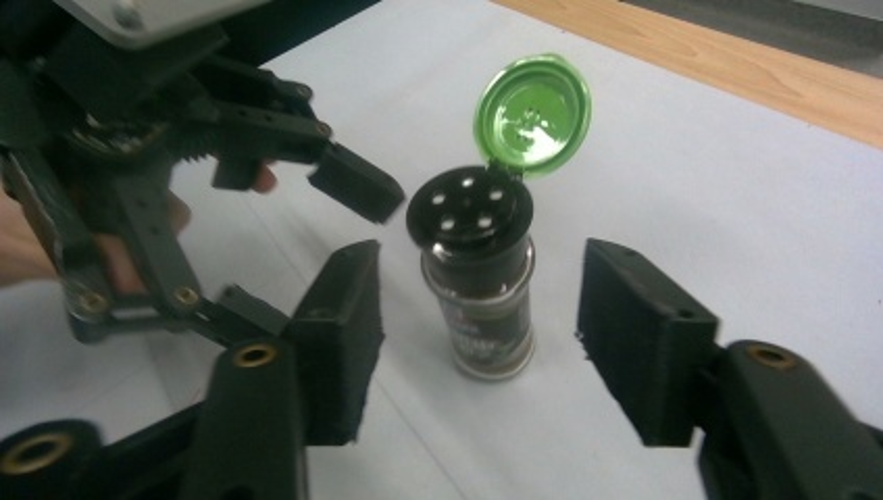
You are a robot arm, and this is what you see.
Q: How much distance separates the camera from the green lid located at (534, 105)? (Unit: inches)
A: 6.2 inches
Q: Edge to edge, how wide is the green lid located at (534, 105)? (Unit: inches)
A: 1.5 inches
